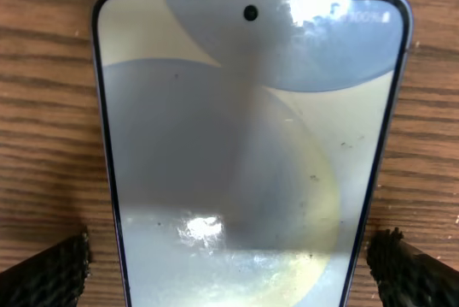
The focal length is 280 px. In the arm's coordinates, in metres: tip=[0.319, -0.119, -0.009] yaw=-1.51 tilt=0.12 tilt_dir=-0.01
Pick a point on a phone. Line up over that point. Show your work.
Phone: pixel (248, 84)
Spot straight below the gripper: (218, 250)
Gap right in the picture ≈ 0.007 m
Gap up in the picture ≈ 0.057 m
Picture right, in the arm's axes = (cos(yaw), sin(yaw)) = (cos(-1.51), sin(-1.51)) = (0.061, -0.998)
Picture up, in the arm's axes = (-sin(yaw), cos(yaw)) = (0.998, 0.061)
Move = gap right × picture right + gap up × picture up = 0.007 × (0.061, -0.998) + 0.057 × (0.998, 0.061) = (0.057, -0.004) m
Target = tip + move = (0.319, -0.119) + (0.057, -0.004) = (0.376, -0.123) m
Distance to move = √(0.057² + (-0.004)²) = 0.057 m
Lined up to begin with (within 0.02 m)? 0.057 ≥ 0.02, so no
